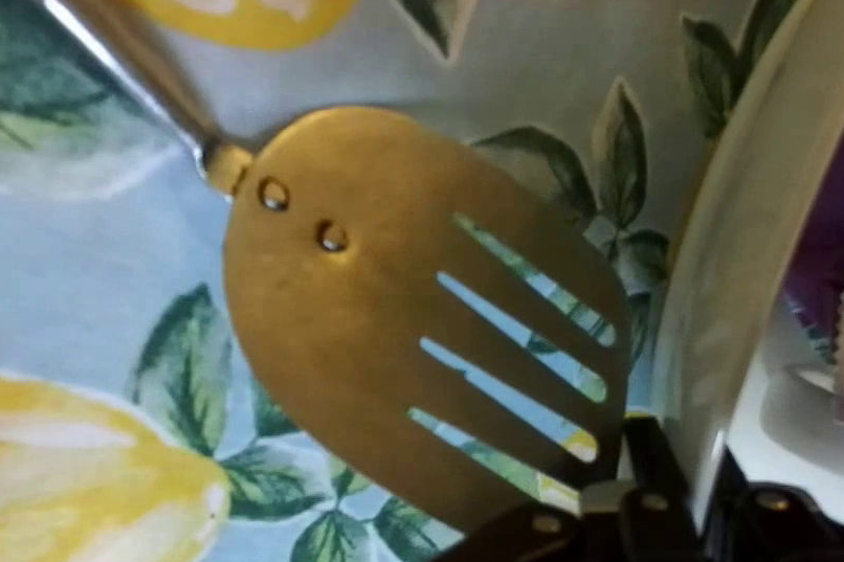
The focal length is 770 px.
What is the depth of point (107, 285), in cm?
11.2
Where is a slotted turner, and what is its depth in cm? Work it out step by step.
Location: (352, 329)
Edges: (241, 345), (405, 118)
Apparent span = sqrt((405 - 241)^2 + (345 - 118)^2) = 280 px
Physical span: about 4.9 cm
Depth = focal length * physical span / apparent span = 770 * 4.9 / 280 = 13.5 cm
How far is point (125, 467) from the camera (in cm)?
12.3
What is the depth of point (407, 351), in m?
0.15
